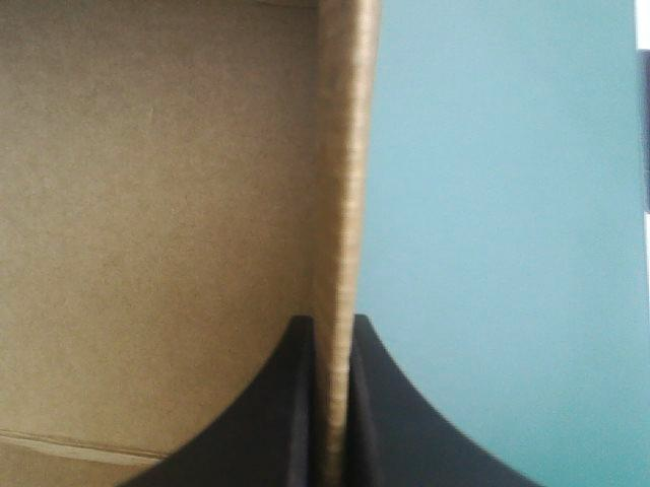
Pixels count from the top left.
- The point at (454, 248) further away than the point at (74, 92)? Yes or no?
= Yes.
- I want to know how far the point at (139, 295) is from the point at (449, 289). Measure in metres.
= 0.221
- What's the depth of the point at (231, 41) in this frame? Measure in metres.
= 0.161
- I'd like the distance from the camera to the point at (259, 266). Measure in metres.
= 0.173
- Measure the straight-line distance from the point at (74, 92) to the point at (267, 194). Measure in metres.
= 0.070
